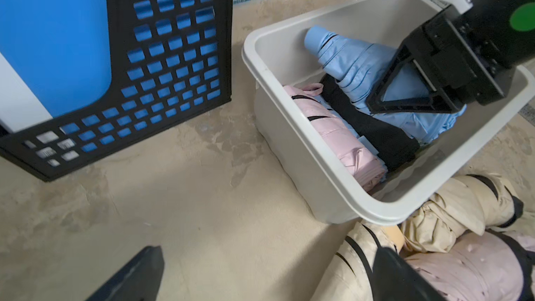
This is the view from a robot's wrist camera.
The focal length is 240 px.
**If the beige striped umbrella @ (341, 284) slid a bit rightward in the camera's view, would the room between it and the gripper become larger or smaller?**
Larger.

**Which side of the gripper, right or left, faces toward the light blue folded umbrella @ (348, 63) in the camera image?**
Right.

